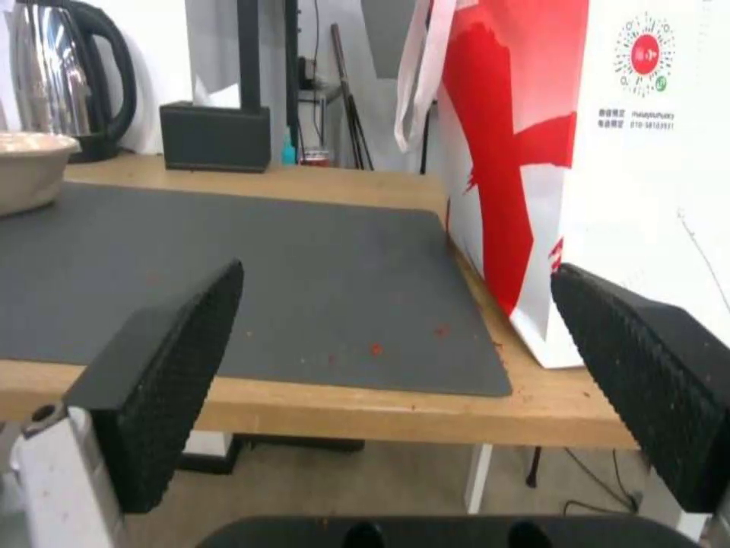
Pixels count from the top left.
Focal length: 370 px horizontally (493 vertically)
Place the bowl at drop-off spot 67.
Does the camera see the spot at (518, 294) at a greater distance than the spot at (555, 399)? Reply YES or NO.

YES

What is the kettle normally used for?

Boiling water

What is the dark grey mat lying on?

A wooden table

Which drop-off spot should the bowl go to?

The bowl should go to drop-off spot 67.

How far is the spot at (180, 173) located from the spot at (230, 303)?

741 mm

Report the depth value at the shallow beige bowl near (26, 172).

486 mm

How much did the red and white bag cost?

Can't tell from the photo

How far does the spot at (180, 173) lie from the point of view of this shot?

750 mm

